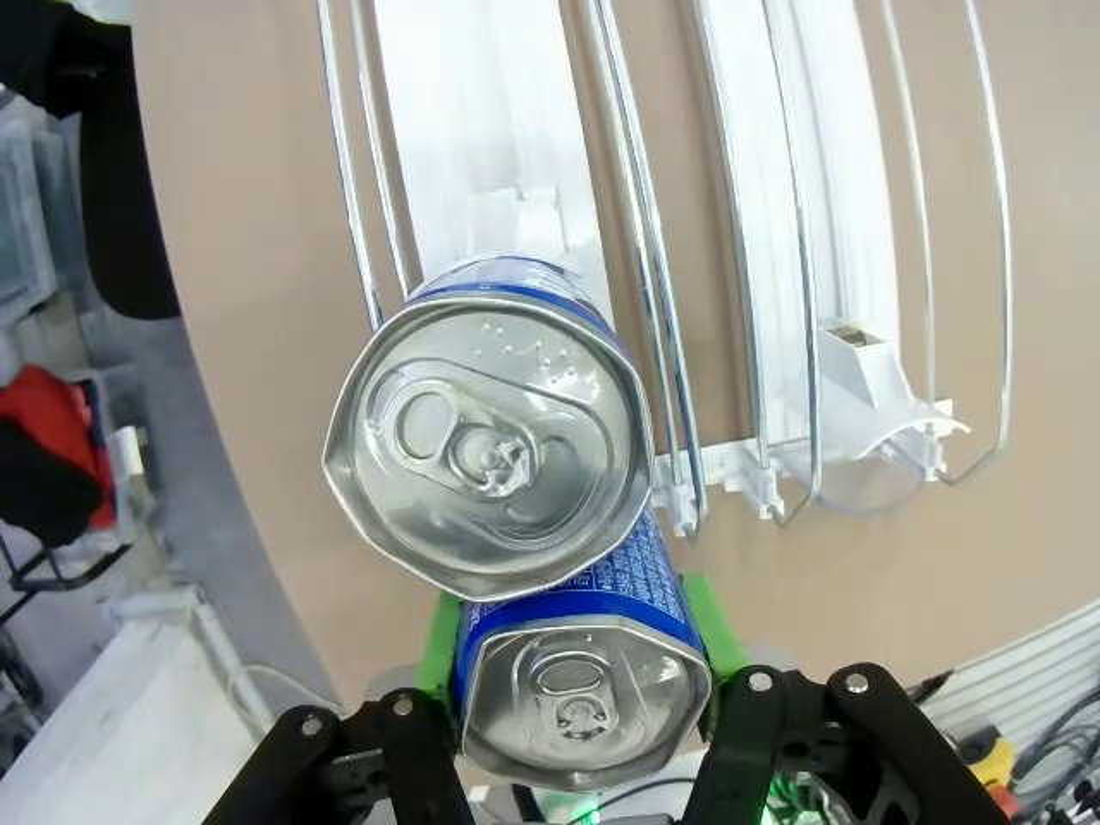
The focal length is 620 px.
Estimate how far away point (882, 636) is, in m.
0.29
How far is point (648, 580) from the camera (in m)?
0.12
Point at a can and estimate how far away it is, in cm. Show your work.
Location: (490, 439)
Opposite edges: (354, 526), (622, 348)
Size in pixels = sqrt((622 - 354)^2 + (526 - 348)^2) = 322 px
Real size: about 5.2 cm
Depth = focal length * real size / size in pixels = 620 * 5.2 / 322 = 10.0 cm
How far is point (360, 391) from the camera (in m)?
0.09
